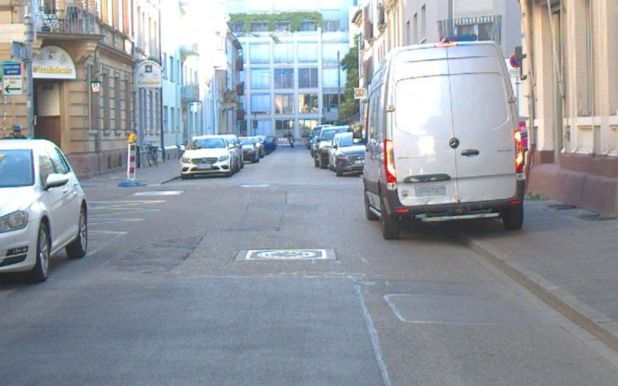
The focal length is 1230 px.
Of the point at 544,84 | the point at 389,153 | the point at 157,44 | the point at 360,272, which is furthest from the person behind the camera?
the point at 157,44

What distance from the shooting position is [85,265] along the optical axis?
14.4m

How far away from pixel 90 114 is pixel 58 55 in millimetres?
2622

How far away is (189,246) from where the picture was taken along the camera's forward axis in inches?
665

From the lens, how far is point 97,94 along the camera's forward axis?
4309 cm

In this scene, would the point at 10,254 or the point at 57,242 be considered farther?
the point at 57,242

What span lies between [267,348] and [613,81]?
12132 millimetres

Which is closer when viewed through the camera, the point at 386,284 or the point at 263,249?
the point at 386,284

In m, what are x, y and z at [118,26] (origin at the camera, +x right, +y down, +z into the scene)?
(-7.63, -6.39, 49.19)

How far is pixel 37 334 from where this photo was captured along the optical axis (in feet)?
30.9

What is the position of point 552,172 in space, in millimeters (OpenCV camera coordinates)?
(4573, -371, 23168)

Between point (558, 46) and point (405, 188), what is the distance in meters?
8.45

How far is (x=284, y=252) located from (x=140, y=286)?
374 centimetres

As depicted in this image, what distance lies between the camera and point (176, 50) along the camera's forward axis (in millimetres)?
71813

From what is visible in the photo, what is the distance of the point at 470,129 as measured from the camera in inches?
668

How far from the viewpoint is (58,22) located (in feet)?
131

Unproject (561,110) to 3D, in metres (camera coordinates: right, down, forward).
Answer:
(4.95, -1.55, 24.12)

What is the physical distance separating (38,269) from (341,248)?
4632mm

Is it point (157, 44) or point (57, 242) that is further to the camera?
point (157, 44)

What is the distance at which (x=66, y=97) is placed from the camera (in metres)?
40.1

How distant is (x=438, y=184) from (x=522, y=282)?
14.4 ft

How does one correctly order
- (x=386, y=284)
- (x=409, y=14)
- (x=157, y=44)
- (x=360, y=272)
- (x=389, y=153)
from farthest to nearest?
(x=157, y=44) > (x=409, y=14) > (x=389, y=153) > (x=360, y=272) > (x=386, y=284)

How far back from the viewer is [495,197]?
16997 mm
